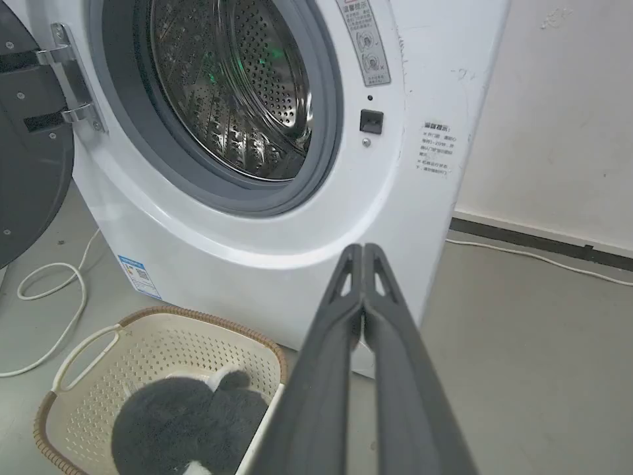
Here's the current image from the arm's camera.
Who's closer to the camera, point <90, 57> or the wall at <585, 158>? The nearer one is point <90, 57>.
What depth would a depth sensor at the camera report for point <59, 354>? That's 68.9 centimetres.
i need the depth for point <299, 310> Somewhere near 53.2 centimetres.
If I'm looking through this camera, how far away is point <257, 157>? It's 59.4 centimetres away.
